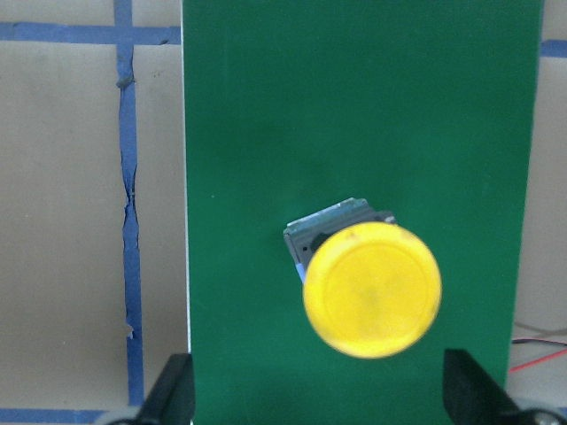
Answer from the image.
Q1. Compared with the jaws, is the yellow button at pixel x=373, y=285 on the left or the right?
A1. Right.

